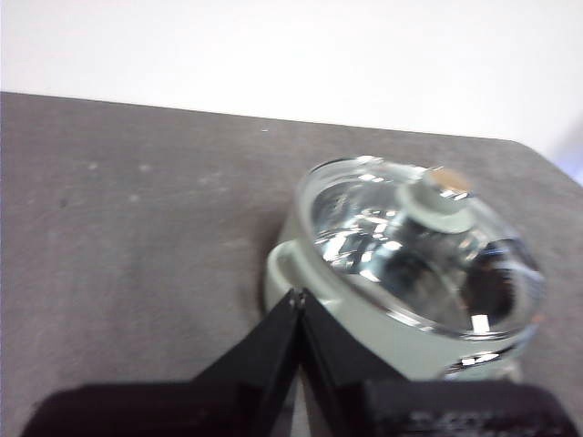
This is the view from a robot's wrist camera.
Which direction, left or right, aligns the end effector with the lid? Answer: right
